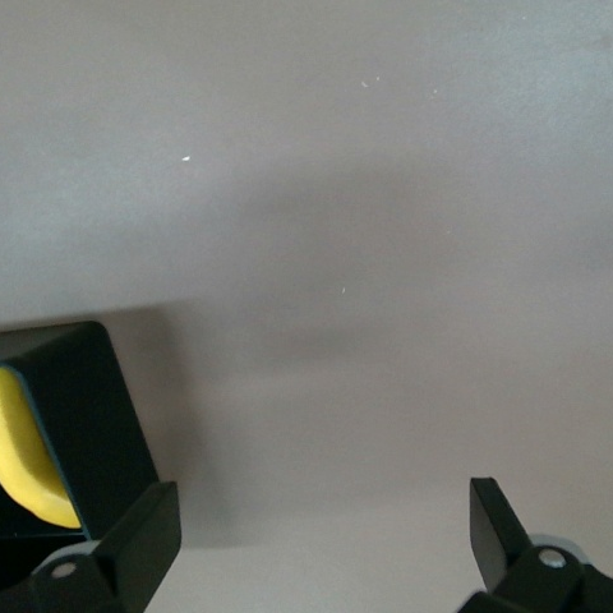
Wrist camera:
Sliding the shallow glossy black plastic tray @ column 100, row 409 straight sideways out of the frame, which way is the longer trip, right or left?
right
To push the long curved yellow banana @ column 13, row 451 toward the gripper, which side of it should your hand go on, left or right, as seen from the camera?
left
